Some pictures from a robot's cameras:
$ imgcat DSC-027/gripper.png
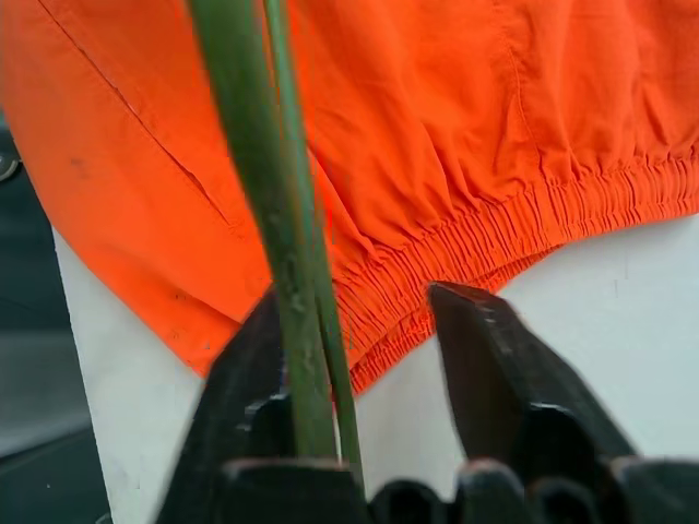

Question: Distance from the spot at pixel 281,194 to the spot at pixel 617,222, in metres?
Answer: Approximately 0.13 m

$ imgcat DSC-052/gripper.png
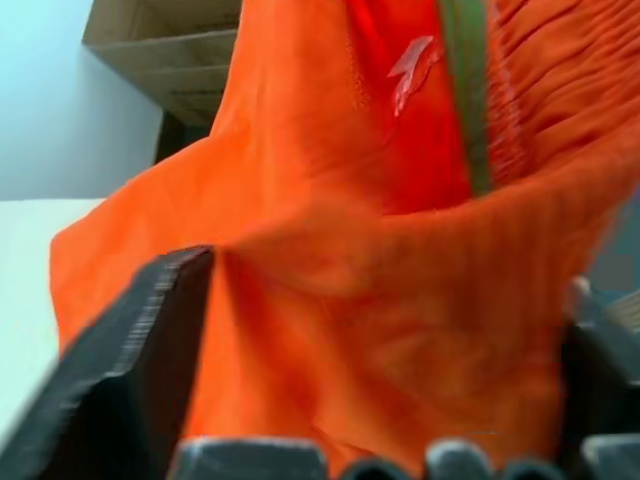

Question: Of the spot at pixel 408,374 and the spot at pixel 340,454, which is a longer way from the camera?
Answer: The spot at pixel 340,454

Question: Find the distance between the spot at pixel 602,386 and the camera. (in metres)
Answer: Approximately 0.07 m

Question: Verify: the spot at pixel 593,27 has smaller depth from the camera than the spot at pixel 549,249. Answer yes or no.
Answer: No

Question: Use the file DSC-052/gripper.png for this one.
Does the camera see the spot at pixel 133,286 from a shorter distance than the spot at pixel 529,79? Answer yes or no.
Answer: Yes

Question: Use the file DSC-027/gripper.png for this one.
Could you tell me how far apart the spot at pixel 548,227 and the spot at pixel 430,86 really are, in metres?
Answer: Approximately 0.06 m

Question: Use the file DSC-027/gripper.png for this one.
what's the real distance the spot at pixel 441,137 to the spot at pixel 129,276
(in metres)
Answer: Approximately 0.12 m

